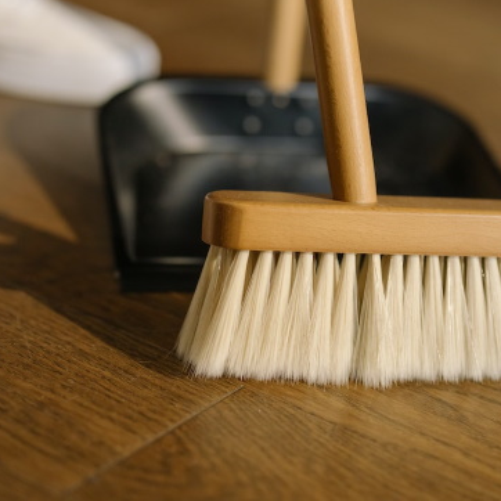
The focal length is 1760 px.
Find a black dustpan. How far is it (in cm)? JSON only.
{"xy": [260, 147], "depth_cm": 144.3}
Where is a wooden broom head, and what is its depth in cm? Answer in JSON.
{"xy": [404, 227], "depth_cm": 107.2}
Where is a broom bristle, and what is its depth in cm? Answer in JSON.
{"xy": [402, 319], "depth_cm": 108.3}
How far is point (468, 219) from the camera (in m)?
1.08
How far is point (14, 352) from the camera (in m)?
1.10
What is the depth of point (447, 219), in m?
1.07
